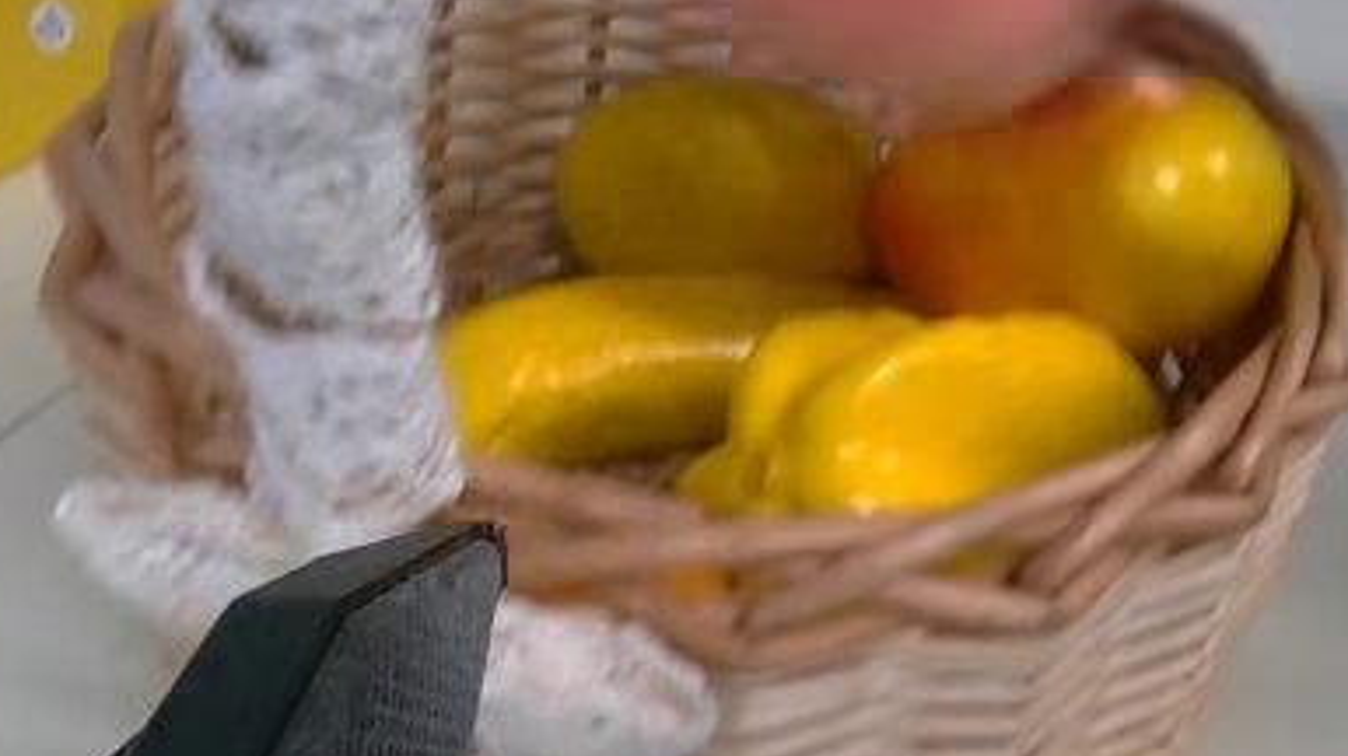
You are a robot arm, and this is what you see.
To pick up the mango @ (x=1122, y=211), how wide is it across? Answer in a sentence. Answer: The span of the mango @ (x=1122, y=211) from edge to edge is 3.9 centimeters.
Camera distance of the mango @ (x=1122, y=211)? Answer in a sentence. Answer: Measured from the camera, the mango @ (x=1122, y=211) is 20.7 centimeters away.
